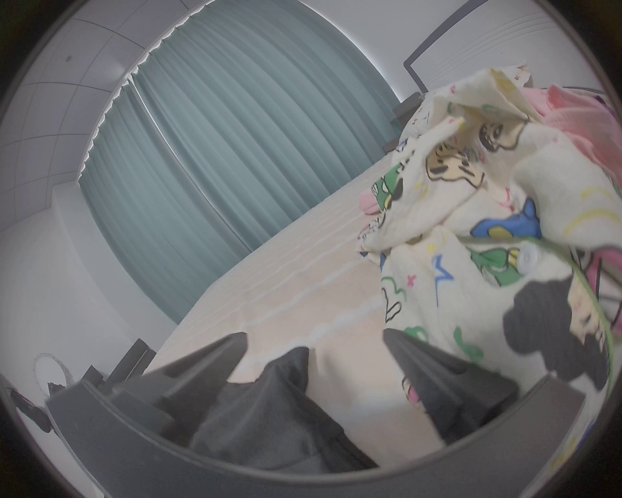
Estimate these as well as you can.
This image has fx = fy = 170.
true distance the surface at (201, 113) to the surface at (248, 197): 0.82 m
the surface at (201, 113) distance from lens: 0.96 m
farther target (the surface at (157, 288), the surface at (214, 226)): the surface at (157, 288)
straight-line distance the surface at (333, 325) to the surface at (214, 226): 1.51 m
